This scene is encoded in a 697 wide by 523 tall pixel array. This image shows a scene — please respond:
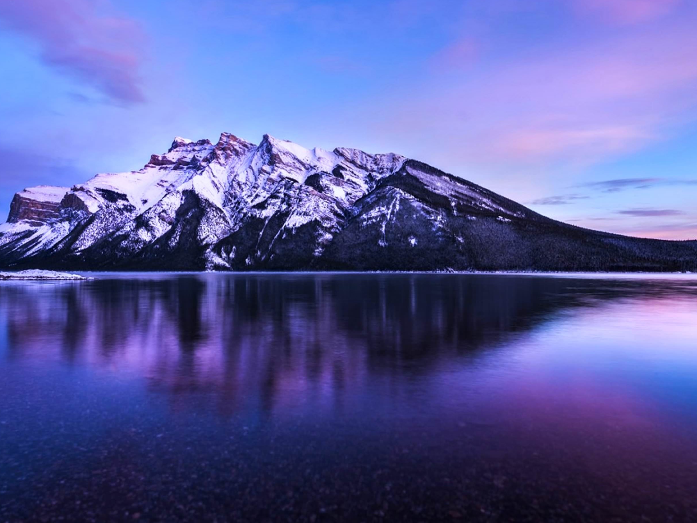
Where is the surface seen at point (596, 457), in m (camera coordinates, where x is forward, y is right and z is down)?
(15.35, 6.93, 5.66)

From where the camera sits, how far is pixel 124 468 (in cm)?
1256

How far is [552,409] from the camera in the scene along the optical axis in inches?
797

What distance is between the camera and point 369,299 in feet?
267

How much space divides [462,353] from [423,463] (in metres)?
18.4

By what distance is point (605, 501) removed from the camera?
12505mm

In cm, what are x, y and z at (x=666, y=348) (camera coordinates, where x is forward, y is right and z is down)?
(3635, 2057, 589)

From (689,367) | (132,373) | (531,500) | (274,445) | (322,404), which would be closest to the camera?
(531,500)

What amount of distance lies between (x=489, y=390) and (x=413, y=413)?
5.55 m

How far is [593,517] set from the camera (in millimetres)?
11707

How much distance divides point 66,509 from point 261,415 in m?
8.24

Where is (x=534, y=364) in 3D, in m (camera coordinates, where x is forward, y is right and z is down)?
(28.91, 9.93, 5.75)

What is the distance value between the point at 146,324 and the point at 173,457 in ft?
107

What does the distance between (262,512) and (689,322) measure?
177ft

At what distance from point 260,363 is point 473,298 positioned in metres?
61.9

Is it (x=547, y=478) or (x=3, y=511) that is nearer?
(x=3, y=511)

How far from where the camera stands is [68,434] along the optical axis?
14.8 meters

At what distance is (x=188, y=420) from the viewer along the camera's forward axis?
16.9 meters

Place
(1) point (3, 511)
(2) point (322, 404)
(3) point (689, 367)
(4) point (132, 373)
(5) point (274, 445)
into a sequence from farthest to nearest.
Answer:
(3) point (689, 367), (4) point (132, 373), (2) point (322, 404), (5) point (274, 445), (1) point (3, 511)

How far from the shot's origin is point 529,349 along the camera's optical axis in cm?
3394

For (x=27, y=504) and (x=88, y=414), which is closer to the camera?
(x=27, y=504)

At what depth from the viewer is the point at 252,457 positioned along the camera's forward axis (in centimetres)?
1379
